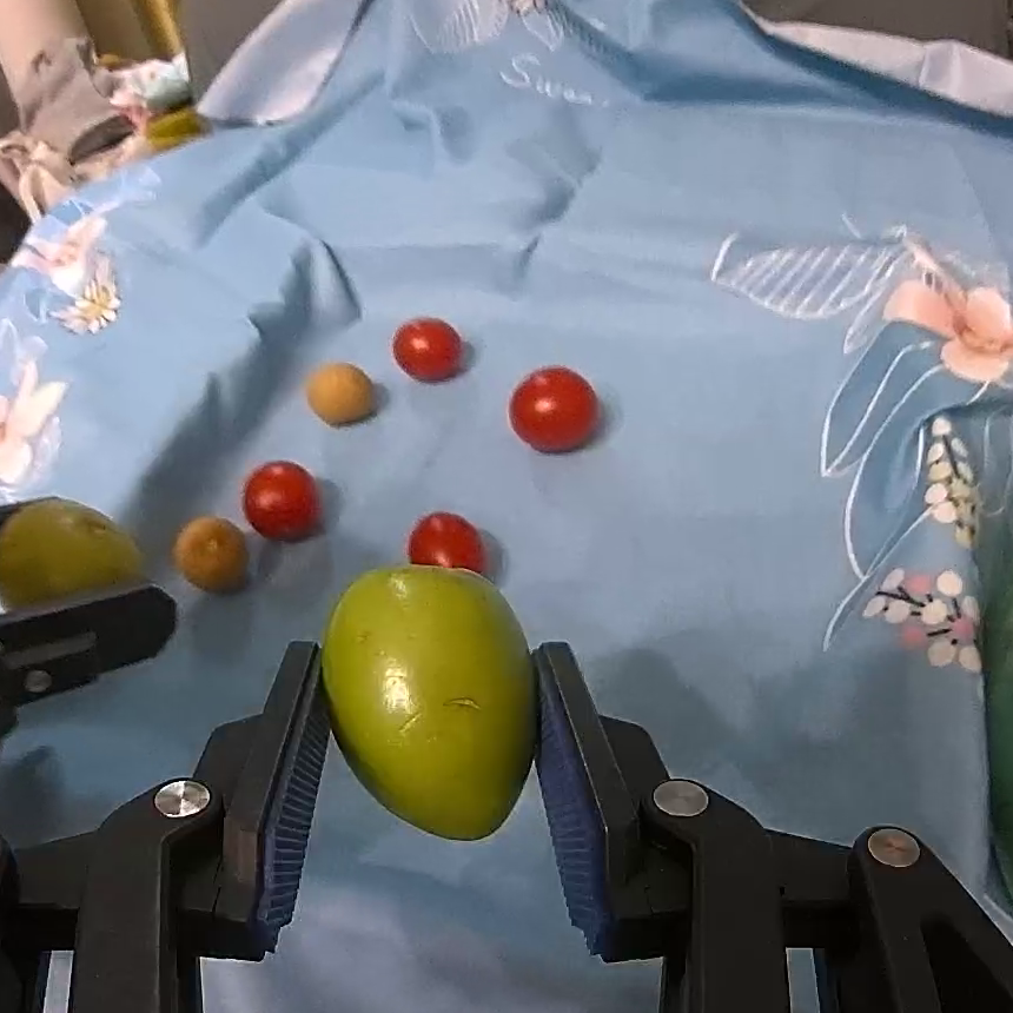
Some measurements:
estimated depth of the green mango: 99 mm
breadth of the green mango: 33 mm
